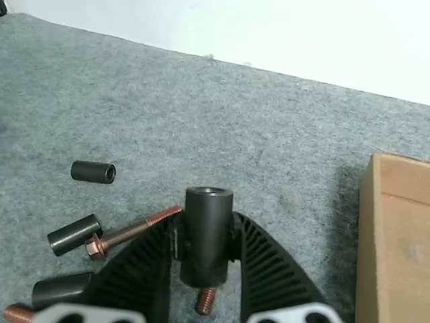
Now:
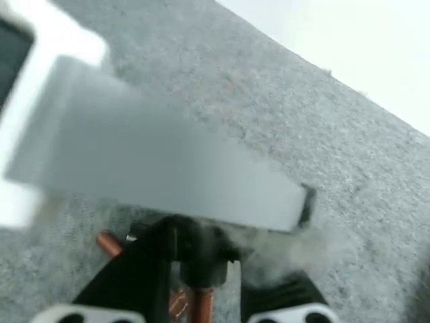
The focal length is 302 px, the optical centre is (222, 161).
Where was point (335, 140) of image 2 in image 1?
[230, 117]
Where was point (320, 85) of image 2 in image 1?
[205, 72]
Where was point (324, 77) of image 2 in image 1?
[207, 62]
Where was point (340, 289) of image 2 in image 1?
hidden
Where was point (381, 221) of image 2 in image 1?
[288, 173]
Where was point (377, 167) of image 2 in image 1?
[274, 126]
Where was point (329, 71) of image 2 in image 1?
[210, 55]
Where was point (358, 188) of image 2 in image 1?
[261, 151]
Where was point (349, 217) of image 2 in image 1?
[258, 181]
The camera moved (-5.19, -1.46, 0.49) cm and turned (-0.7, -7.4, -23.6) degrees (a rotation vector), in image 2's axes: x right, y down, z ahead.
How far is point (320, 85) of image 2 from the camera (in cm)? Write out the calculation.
In image 1: (205, 72)
Lens distortion: small
Without the rotation = (205, 72) rotated by (0.7, 7.4, 23.6) degrees = (281, 76)
Shift in x = 281 − 320 = -39 px
Pixels from centre = 281 − 222 = 59 px
Depth = (focal length × move right − pixels from centre × move ahead) ÷ shift = (302 × (-5.19) − 59 × 0.49) ÷ (-39) = (-1567.38 − 28.91) ÷ (-39) = -1596.29 ÷ (-39) = 40.9 cm
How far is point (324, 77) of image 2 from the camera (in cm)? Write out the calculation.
In image 1: (207, 62)
Lens distortion: small
Without the rotation = (207, 62) rotated by (0.7, 7.4, 23.6) degrees = (287, 67)
Shift in x = 287 − 324 = -37 px
Pixels from centre = 287 − 222 = 65 px
Depth = (focal length × move right − pixels from centre × move ahead) ÷ shift = (302 × (-5.19) − 65 × 0.49) ÷ (-37) = (-1567.38 − 31.85) ÷ (-37) = -1599.23 ÷ (-37) = 43.2 cm
